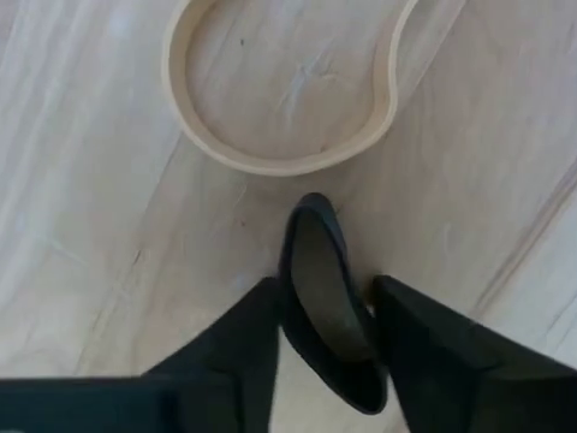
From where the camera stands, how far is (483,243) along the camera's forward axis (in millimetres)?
103

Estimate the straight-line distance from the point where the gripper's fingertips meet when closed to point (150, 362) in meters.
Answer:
0.054

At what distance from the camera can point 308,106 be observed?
3.69 inches

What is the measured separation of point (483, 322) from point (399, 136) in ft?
0.191

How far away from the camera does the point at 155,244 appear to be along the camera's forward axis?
0.102 m

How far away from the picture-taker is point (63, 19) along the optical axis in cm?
8.8

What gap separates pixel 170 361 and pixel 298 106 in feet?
0.205

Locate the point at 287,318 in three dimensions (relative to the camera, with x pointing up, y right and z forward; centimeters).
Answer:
(-2.5, 0.0, 9.5)

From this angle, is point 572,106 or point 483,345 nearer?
point 483,345

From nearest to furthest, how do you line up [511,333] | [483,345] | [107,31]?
[483,345] < [107,31] < [511,333]

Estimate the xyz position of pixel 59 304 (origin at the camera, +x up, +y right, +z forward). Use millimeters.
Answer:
(-24, -63, 106)

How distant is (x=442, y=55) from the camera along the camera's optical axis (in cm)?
9.1

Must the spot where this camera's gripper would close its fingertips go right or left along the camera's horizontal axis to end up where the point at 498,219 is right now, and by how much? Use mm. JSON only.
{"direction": "right", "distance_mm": 45}

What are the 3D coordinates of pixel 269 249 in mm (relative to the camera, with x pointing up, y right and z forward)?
(-9, -5, 102)

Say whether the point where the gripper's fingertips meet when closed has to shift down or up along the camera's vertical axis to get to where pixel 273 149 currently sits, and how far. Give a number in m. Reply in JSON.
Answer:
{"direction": "up", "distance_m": 0.037}

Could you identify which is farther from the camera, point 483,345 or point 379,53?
point 379,53

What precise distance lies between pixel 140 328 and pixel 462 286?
90mm

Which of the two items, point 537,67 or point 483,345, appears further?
point 537,67

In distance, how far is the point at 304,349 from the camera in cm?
9.5

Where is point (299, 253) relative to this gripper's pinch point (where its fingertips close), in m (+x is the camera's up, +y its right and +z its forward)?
(0.011, -0.007, -0.011)

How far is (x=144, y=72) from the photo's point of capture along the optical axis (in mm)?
91

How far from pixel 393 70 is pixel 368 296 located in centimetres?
5.7

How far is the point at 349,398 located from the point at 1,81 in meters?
0.114

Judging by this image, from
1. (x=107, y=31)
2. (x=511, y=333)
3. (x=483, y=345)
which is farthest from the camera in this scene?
(x=511, y=333)

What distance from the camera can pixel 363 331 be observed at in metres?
0.098

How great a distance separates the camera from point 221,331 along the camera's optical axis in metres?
0.073

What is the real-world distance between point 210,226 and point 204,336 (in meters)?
0.036
